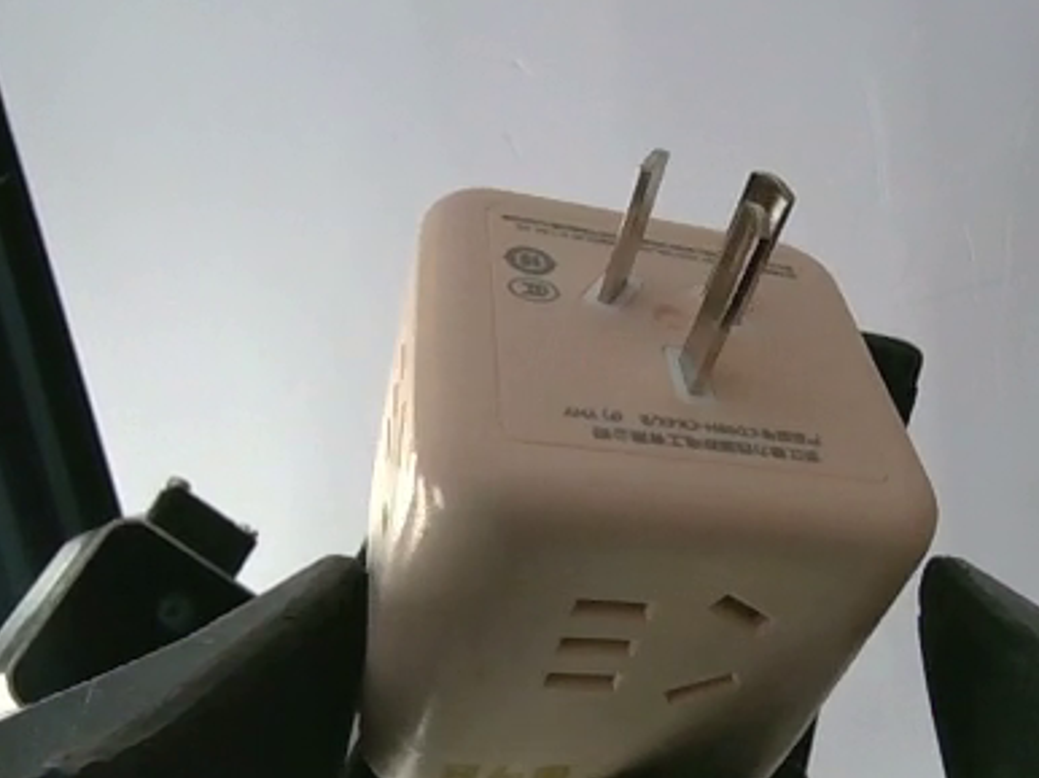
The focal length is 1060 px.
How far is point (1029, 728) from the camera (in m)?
0.105
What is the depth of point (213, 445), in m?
0.831
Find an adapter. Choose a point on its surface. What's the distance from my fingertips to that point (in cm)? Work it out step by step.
Where the fingertips would meet: pixel (646, 574), depth ≈ 14.9 cm
Adapter: pixel (652, 518), depth ≈ 10.7 cm
Forward = object depth − fingertip depth = 10.7 − 14.9 = -4.2 cm
Right of the fingertips ≈ 0.2 cm
Down from the fingertips ≈ -1.1 cm
Total distance = √(forward² + right² + down²) = √((-4.2)² + 0.2² + (-1.1)²) = 4.3 cm
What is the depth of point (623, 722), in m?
0.129
